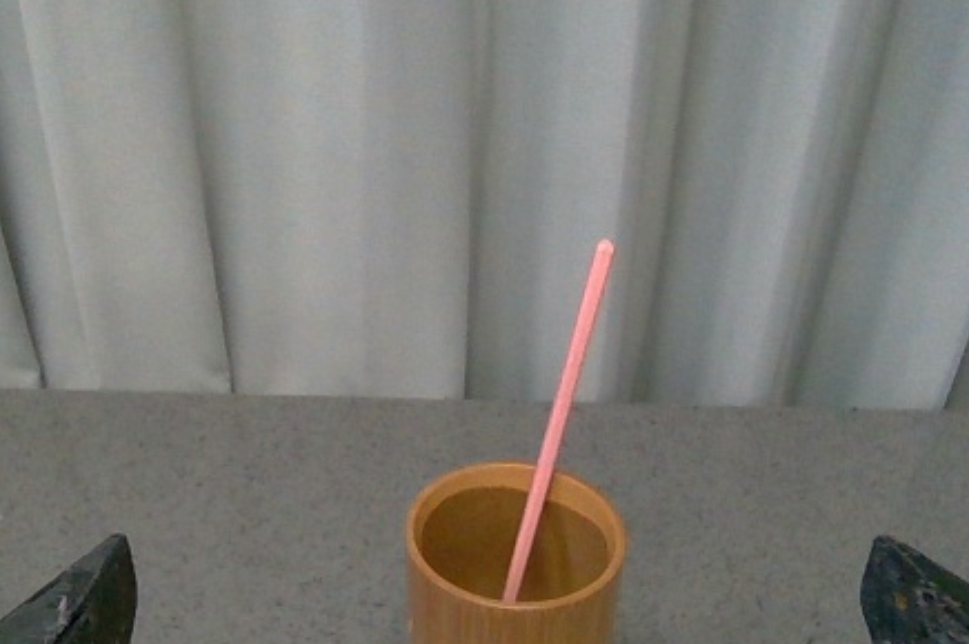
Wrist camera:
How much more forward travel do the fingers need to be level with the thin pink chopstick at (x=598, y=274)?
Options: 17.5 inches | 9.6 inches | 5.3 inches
9.6 inches
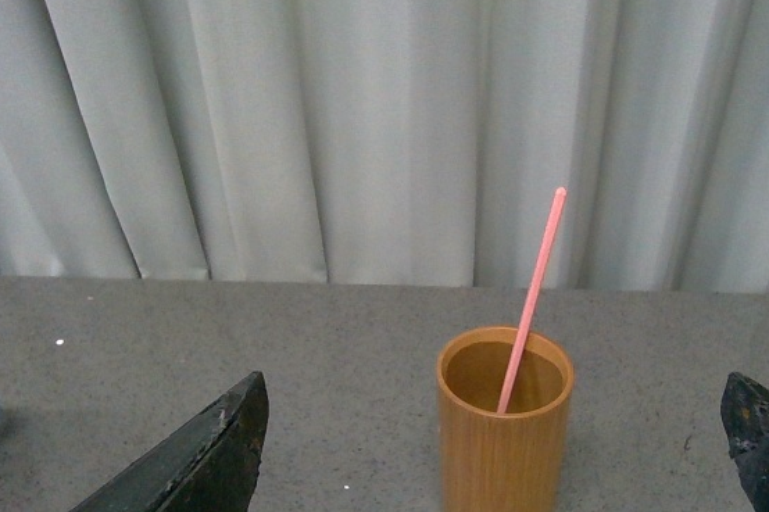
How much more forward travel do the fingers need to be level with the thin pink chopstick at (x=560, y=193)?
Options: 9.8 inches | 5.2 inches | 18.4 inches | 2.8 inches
9.8 inches
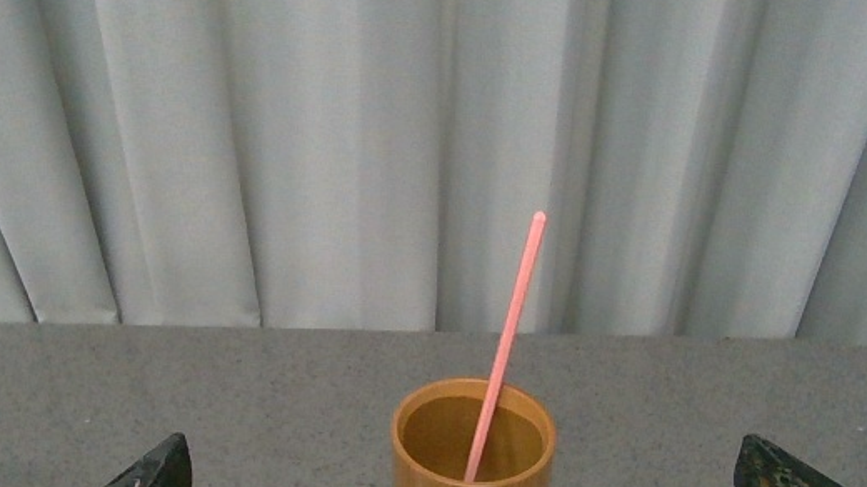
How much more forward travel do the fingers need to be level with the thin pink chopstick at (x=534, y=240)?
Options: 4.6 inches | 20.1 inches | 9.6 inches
9.6 inches
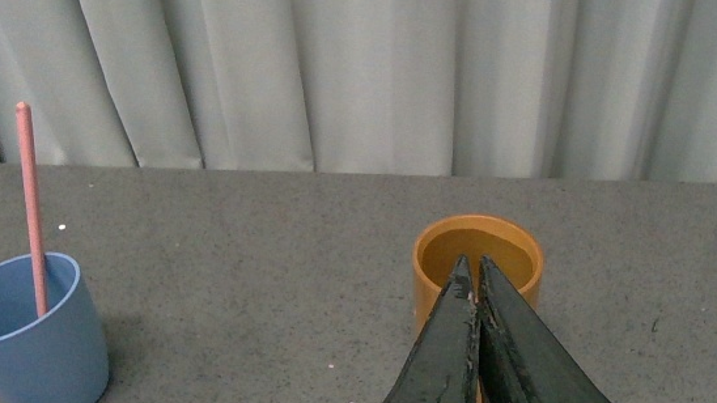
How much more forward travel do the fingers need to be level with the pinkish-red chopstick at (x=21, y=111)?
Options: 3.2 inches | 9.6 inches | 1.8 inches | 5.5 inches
9.6 inches
